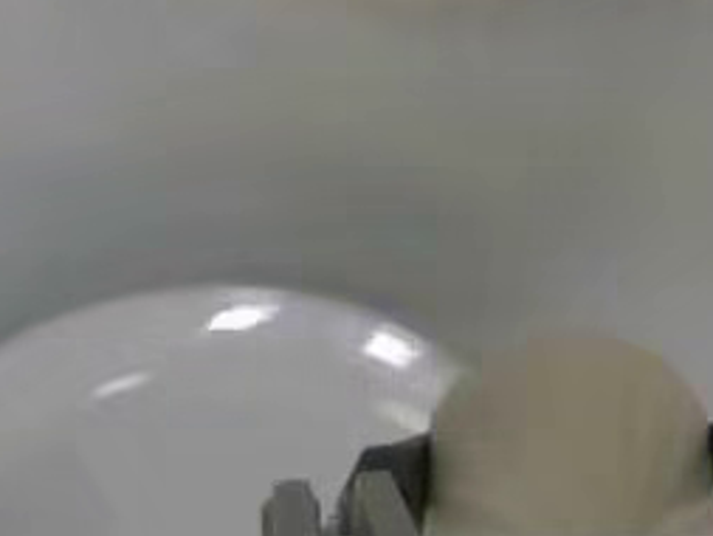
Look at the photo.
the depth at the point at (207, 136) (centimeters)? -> Approx. 39.2cm.
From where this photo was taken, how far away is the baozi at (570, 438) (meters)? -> Approx. 0.216m.
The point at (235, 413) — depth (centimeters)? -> Approx. 38.5cm.
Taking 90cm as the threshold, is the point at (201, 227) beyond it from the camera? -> No.
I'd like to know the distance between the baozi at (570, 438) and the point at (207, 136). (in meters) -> Approx. 0.227m.
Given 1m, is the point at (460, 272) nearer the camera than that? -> Yes.
